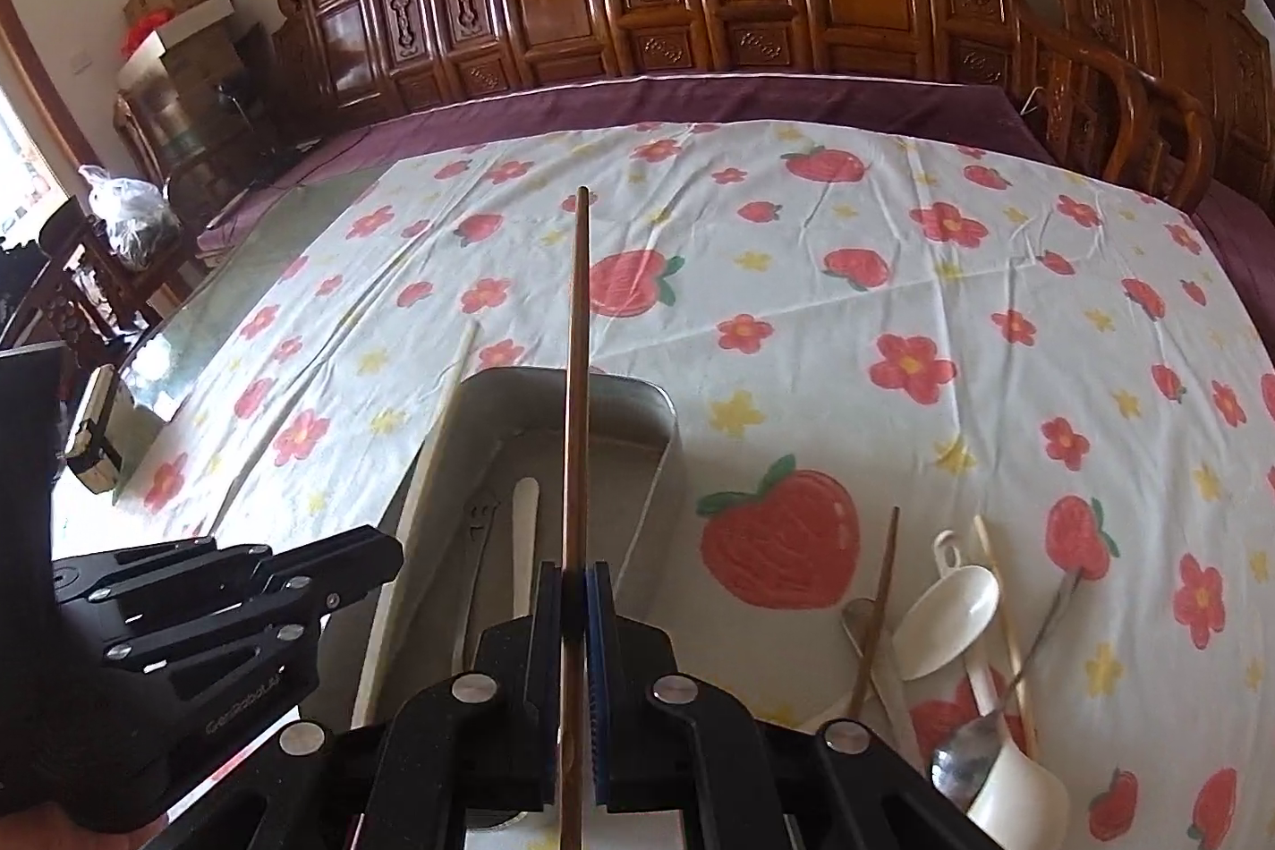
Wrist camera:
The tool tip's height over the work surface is 12.3 cm.
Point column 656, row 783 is 16.2 cm above the work surface.
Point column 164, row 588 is 14.4 cm above the work surface.
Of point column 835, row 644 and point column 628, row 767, point column 628, row 767 is higher.
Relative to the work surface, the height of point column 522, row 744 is 16.6 cm.
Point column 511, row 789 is 16.8 cm above the work surface.
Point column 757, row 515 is 0.0 cm above the work surface.
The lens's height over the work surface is 24.4 cm.
